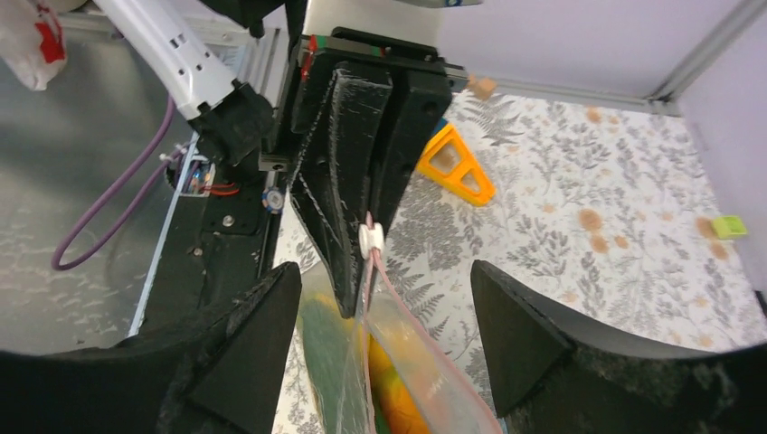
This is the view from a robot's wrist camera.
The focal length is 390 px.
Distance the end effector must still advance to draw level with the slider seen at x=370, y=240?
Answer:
25 mm.
